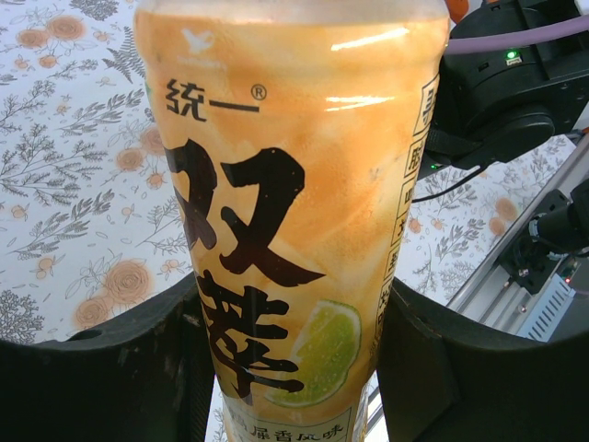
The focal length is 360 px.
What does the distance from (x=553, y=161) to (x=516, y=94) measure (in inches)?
21.75

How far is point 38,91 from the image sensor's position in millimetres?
411

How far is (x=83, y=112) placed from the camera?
0.42 m

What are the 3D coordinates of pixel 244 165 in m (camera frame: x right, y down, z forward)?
(-0.008, -0.009, 0.061)

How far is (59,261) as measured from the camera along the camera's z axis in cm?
35.3

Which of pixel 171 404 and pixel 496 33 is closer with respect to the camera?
pixel 171 404

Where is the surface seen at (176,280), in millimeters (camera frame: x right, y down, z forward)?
(-120, 61, 377)

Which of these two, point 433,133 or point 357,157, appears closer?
point 357,157

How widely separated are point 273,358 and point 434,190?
491 millimetres

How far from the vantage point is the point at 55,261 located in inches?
13.87

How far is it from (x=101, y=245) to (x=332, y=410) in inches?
13.45

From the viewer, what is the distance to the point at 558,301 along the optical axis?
510 millimetres

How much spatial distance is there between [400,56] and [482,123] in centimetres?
18.0

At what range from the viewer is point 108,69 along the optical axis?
1.466ft

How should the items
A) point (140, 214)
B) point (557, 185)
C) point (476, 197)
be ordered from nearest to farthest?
1. point (140, 214)
2. point (476, 197)
3. point (557, 185)

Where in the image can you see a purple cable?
(534, 37)

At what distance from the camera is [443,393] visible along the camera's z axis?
7.0 cm

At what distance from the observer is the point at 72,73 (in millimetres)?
432
